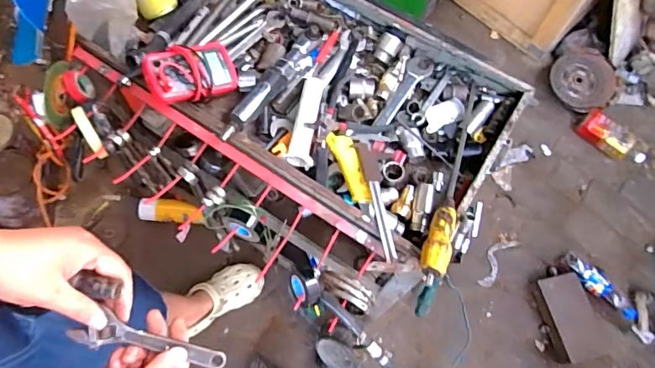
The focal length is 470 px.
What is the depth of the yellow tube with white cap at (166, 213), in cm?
136.3
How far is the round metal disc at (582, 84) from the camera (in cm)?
159.8
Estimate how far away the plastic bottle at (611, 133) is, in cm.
150.4
